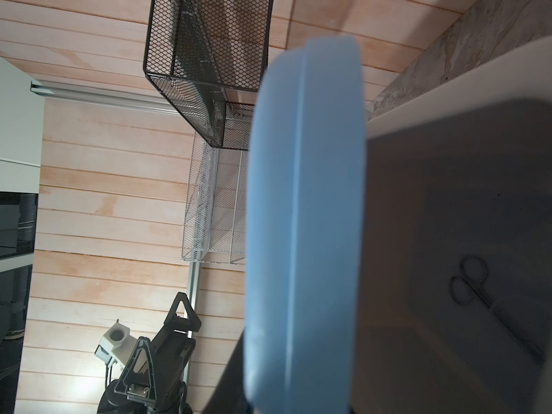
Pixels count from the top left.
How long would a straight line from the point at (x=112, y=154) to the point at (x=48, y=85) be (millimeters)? 245mm
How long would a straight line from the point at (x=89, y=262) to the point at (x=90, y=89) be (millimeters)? 487mm
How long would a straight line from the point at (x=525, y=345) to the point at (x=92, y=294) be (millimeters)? 946mm
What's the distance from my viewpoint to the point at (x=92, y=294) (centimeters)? 71.7cm
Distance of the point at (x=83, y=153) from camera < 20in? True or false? False
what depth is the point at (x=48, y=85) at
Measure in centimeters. 66.6cm
